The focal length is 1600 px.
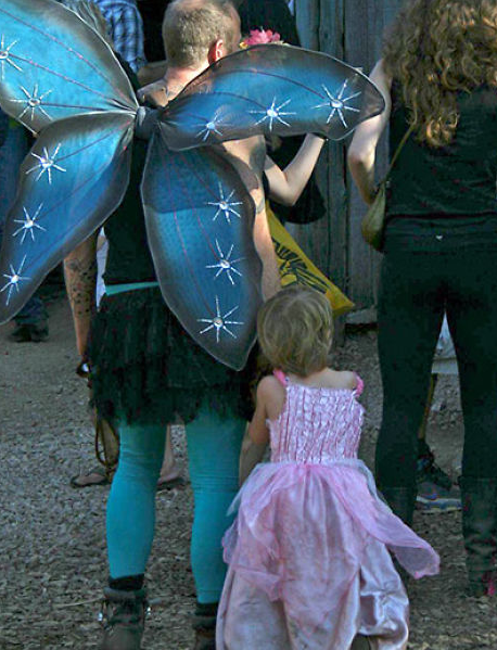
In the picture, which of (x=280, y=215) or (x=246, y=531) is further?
(x=280, y=215)

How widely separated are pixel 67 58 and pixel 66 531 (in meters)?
2.08

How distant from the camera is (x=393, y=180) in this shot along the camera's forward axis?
172 inches

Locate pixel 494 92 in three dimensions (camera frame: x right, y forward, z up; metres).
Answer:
(0.65, 4.26, 0.62)

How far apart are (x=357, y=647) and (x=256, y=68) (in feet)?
4.36

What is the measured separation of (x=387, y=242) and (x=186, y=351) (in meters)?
0.89

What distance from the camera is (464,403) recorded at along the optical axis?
4.47m

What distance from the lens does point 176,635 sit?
4.29m

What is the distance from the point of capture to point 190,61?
148 inches

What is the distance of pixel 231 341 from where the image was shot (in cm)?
368

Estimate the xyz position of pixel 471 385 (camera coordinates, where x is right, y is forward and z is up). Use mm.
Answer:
(614, 4420, -167)

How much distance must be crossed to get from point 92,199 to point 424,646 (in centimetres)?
145

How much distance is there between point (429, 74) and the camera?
166 inches

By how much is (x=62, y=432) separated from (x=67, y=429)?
5 centimetres

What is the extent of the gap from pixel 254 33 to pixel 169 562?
1623mm

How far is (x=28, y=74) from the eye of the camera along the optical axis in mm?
3706

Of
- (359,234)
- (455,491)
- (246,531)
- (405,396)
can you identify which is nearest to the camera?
(246,531)

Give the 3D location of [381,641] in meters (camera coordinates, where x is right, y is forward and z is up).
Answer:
(0.30, 3.66, -0.72)

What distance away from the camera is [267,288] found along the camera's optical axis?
152 inches

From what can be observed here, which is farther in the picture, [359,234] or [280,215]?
[359,234]

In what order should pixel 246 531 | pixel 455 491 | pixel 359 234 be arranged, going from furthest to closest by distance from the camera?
pixel 359 234
pixel 455 491
pixel 246 531

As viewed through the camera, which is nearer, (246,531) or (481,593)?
(246,531)

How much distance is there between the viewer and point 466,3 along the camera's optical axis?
4.17 meters
